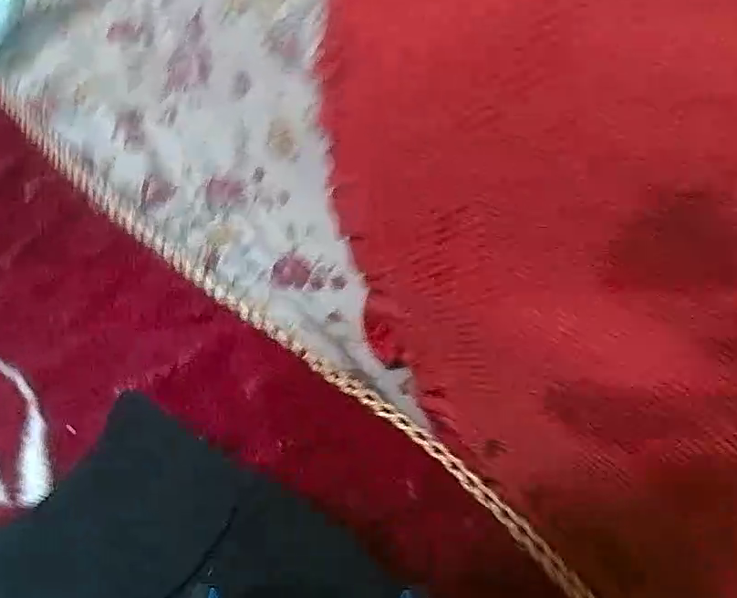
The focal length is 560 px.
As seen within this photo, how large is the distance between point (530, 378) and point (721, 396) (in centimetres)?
5.3

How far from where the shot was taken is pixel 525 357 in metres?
0.144

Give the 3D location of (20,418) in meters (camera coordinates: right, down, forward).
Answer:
(-0.125, 0.037, 0.172)

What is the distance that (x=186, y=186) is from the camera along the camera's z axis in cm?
33.7

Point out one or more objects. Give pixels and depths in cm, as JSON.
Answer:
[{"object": "pants", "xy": [77, 588], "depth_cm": 10.9}]

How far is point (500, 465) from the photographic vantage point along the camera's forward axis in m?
0.169

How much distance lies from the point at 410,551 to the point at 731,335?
0.344 feet

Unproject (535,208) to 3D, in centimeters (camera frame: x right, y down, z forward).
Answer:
(3.9, -2.3, 12.9)

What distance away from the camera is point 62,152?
11.50 inches

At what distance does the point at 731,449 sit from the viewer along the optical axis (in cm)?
10.6

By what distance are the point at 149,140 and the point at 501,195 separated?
285 mm

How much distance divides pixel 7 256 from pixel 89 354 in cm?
10.4

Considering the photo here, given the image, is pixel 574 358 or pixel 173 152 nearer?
pixel 574 358

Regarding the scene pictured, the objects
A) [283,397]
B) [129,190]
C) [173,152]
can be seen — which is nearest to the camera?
[283,397]

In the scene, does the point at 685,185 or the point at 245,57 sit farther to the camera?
the point at 245,57

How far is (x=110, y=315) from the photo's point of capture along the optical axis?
215 millimetres

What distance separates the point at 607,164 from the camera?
0.113m

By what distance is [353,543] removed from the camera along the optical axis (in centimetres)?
13.1
